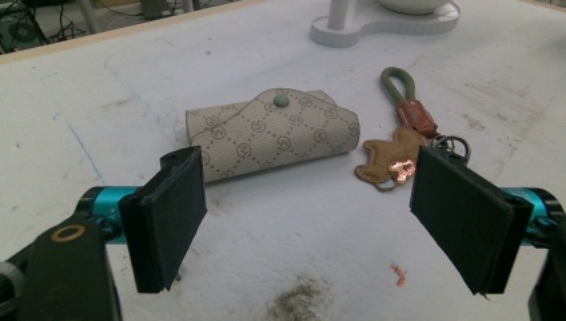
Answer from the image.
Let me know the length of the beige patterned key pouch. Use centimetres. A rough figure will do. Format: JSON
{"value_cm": 10}
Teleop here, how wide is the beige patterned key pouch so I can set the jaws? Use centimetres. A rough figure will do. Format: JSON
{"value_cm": 5}
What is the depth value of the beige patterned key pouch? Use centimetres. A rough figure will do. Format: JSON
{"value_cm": 18}
